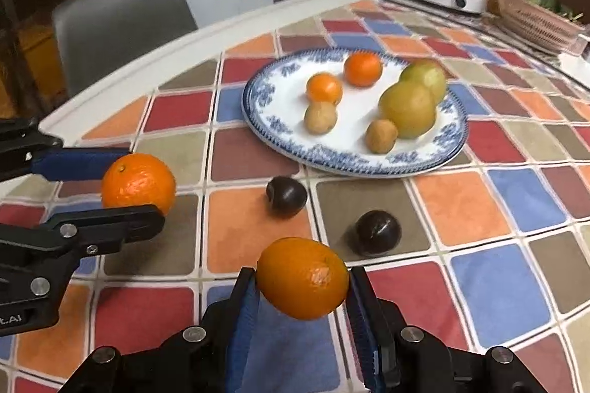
**Question:** From the camera's view, a person staring at the small orange located at (136, 179) hears 'look at the large orange located at (301, 276)'. Which way do they turn, right or left? Return JSON.
**Answer:** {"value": "right"}

**Question:** Would shifting the small orange located at (136, 179) a little to the right in the picture bring it closer to the large orange located at (301, 276) there? Return JSON.
**Answer:** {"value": "yes"}

